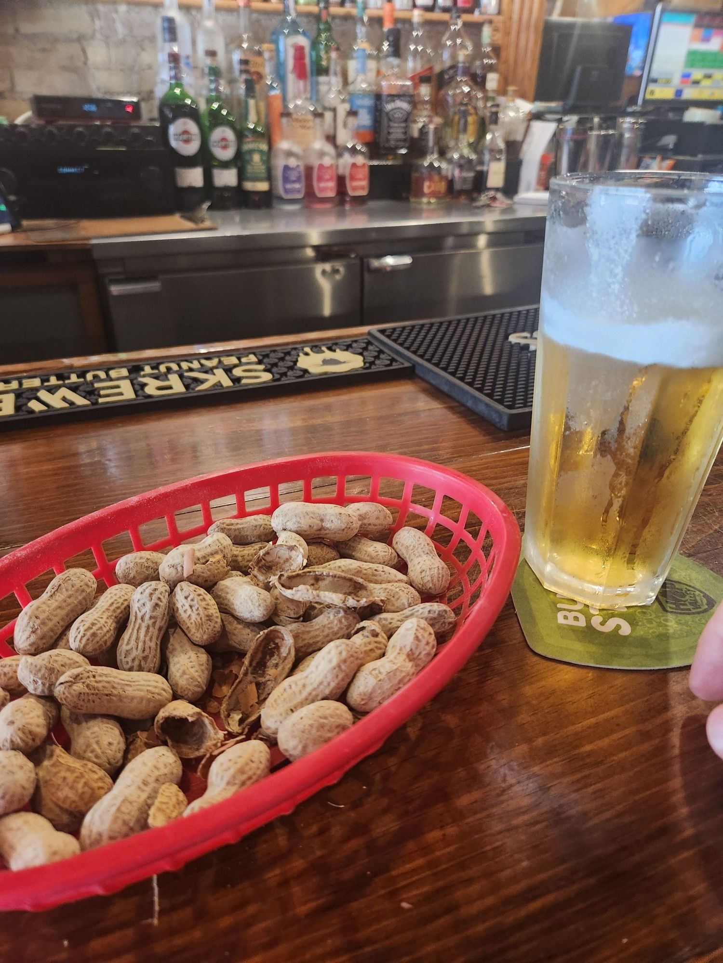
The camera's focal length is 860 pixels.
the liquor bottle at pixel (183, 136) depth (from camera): 179 centimetres
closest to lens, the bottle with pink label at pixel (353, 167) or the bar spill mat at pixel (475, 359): The bar spill mat
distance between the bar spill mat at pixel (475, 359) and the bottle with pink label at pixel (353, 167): 103 centimetres
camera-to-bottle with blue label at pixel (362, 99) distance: 200 centimetres
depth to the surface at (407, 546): 83 centimetres
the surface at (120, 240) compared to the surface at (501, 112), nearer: The surface at (120, 240)
